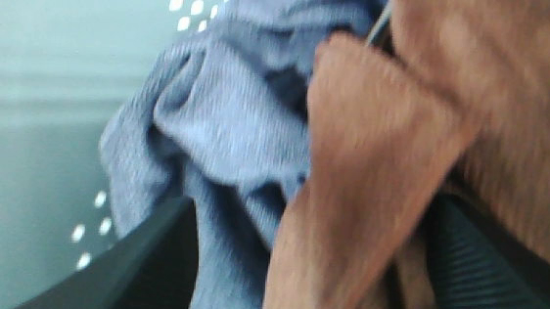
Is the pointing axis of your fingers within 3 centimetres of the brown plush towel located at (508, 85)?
no

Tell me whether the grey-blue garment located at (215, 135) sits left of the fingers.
yes

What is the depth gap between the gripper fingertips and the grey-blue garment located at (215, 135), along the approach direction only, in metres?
0.053

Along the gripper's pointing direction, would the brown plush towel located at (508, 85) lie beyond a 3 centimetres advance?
no

